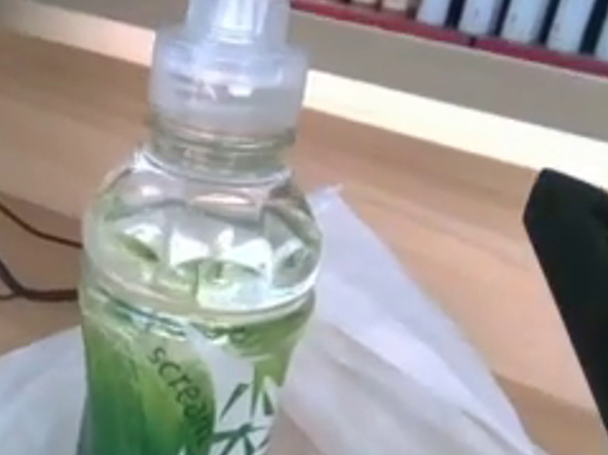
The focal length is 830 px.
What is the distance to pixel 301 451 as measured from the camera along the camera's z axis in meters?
0.322

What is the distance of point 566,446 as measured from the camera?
435mm

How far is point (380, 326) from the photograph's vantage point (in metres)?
0.266

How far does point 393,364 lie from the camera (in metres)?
0.281

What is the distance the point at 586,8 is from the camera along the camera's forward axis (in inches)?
70.61

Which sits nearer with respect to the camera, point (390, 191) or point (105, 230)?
point (105, 230)

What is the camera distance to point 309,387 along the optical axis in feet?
1.000

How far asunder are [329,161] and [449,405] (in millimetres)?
208

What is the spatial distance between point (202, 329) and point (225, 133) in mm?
36

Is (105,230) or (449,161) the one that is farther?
(449,161)

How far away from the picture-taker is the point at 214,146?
0.486ft

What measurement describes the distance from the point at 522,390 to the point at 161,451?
0.340 metres

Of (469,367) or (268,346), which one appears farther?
(469,367)

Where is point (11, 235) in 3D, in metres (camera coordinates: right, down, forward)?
(-0.186, 0.005, 0.506)

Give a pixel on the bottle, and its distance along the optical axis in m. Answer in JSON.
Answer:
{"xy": [192, 362], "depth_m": 0.156}

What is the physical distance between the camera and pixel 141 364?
0.157 metres

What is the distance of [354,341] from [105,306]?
5.47 inches

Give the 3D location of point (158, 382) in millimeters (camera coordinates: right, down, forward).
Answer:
(-28, 30, 158)
